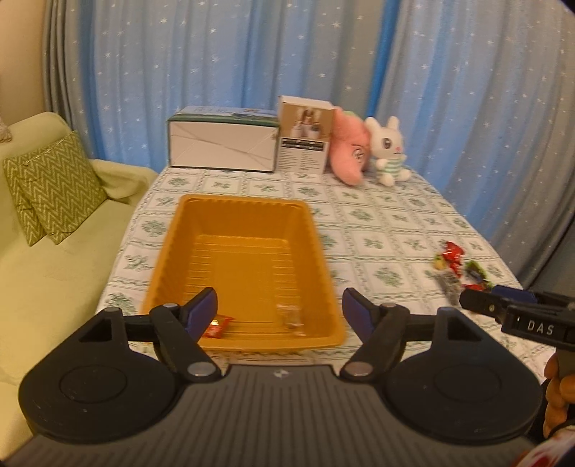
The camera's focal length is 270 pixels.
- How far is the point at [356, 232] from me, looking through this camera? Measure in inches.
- Looks like 20.1 in.
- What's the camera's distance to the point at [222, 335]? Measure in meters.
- Approximately 0.303 m.
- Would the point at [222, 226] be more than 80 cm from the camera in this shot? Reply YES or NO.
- NO.
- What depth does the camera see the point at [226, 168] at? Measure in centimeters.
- 65.2 cm.
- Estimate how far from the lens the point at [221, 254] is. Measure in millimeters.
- Somewhere near 418 mm.
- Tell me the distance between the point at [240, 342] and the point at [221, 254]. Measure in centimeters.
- My estimate is 20.2 cm.
